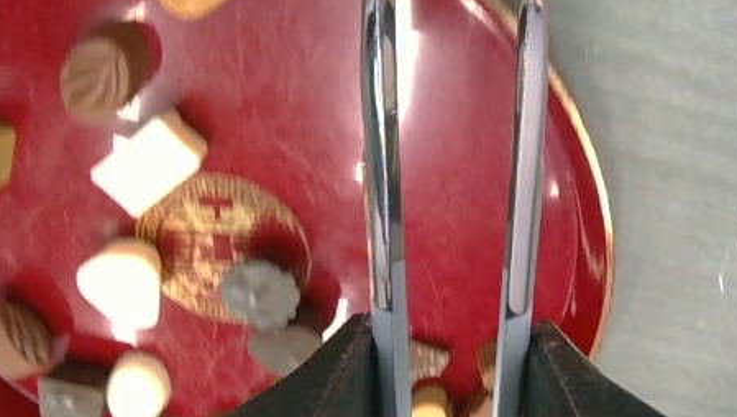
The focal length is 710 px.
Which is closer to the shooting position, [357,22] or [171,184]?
[357,22]

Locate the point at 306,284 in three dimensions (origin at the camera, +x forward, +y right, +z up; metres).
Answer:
(0.296, -0.024, -0.032)

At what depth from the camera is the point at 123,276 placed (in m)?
0.285

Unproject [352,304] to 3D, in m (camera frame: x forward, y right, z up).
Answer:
(0.299, -0.006, -0.040)

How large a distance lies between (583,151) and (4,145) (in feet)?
0.679

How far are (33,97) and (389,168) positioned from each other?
198 mm

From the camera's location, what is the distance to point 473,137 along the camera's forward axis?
0.253 metres

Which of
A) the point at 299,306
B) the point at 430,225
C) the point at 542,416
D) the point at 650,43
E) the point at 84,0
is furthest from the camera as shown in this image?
the point at 299,306

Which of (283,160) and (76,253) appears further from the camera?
(76,253)

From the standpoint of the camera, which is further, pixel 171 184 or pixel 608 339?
pixel 608 339

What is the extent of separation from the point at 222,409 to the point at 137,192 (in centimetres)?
12.8

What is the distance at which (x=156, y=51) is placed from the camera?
25.5 cm

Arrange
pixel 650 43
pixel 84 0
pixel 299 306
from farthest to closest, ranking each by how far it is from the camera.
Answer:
pixel 299 306, pixel 84 0, pixel 650 43

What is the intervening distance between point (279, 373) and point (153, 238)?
74mm

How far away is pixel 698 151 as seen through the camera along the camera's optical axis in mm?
244

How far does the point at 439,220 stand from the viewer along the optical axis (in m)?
0.273

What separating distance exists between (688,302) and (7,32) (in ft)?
0.893

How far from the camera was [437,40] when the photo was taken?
237 mm

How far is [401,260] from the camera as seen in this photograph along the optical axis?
0.123 meters

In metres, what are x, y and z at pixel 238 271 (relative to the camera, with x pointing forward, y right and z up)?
(0.277, -0.048, -0.024)

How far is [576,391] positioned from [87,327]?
0.279 meters

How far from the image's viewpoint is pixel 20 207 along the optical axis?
298 millimetres

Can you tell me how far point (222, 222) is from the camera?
0.287m
